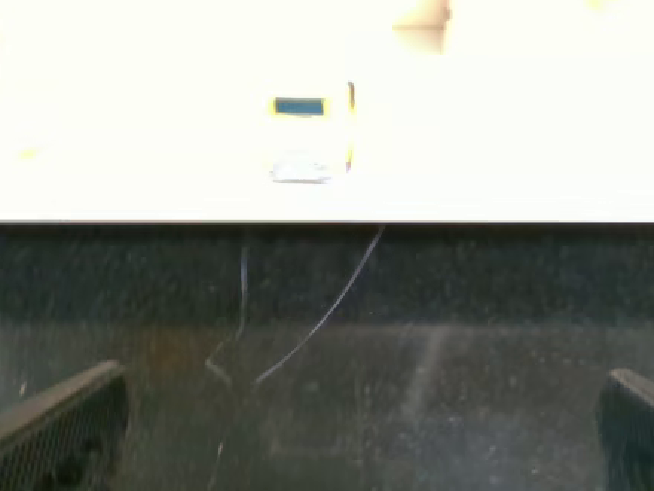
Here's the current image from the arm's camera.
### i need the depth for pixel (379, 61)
That's 38 cm.

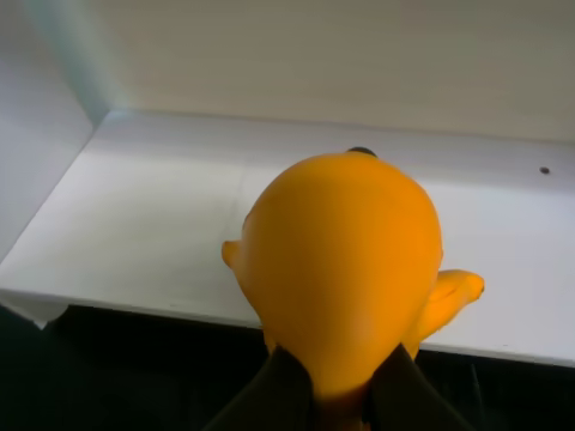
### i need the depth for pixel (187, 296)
That's 27 cm.

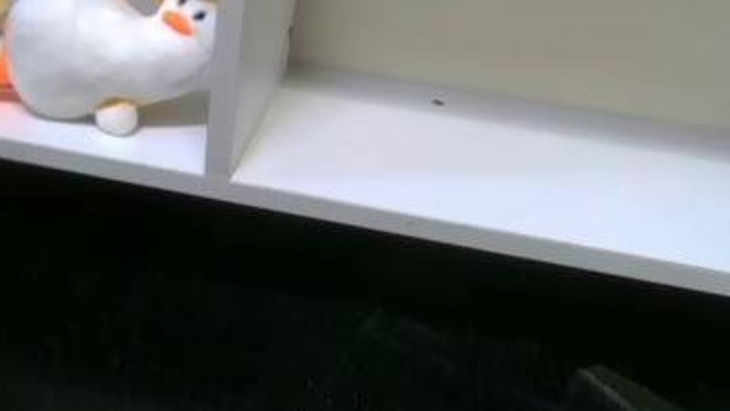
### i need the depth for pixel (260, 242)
That's 42 cm.

